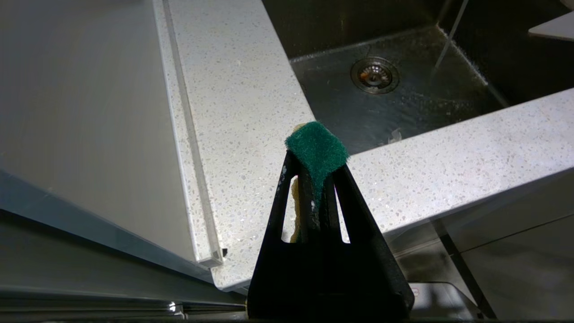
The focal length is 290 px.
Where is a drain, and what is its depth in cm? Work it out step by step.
Location: (373, 72)
Edge pixels: (351, 75), (398, 75)
Size in pixels = 398 - 351 = 47 px
Real size ~ 11.7 cm
Distance from the camera = focal length * real size / size in pixels = 290 * 11.7 / 47 = 72.2 cm
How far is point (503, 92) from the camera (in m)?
0.669
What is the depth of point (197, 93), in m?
0.411
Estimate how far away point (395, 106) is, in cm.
67.1
